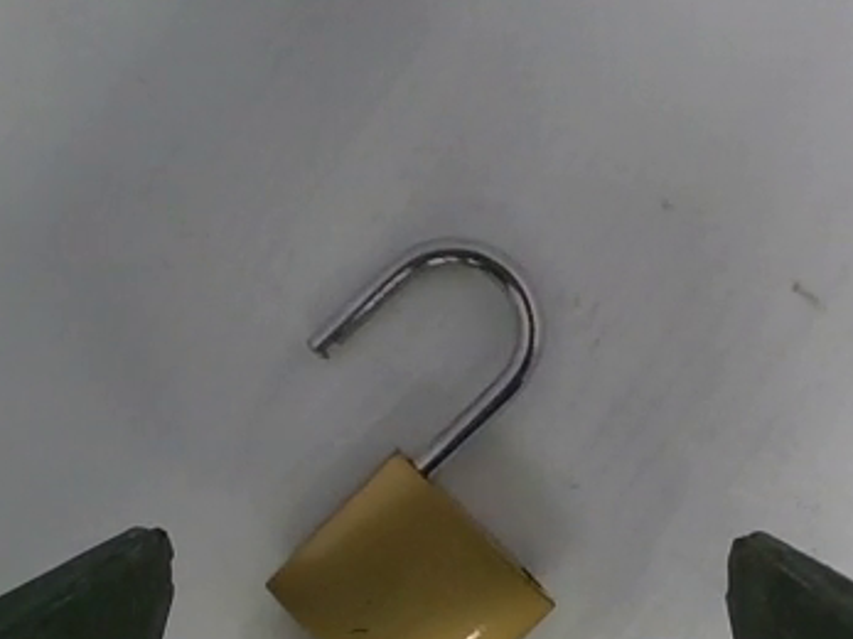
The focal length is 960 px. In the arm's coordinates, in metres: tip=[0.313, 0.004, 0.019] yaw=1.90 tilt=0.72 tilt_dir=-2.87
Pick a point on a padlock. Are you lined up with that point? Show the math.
Padlock: pixel (409, 593)
Where the gripper would land if lowered straight down: (443, 554)
Error right in the image: about -0.005 m
Error up in the image: about -0.006 m
Image right, in the arm's axes = (cos(yaw), sin(yaw)) = (cos(1.90), sin(1.90)) = (-0.323, 0.946)
Image up, in the arm's axes = (-sin(yaw), cos(yaw)) = (-0.946, -0.323)
Move = error right * image right + error up * image up = -0.005 * (-0.323, 0.946) + (-0.006) * (-0.946, -0.323) = (0.007, -0.003) m
Target = tip + move = (0.313, 0.004) + (0.007, -0.003) = (0.320, 0.001) m
Length of the move = sqrt(0.007^2 + (-0.003)^2) = 0.008 m
Lined up (within 0.02 m)? 0.008 < 0.02, so yes
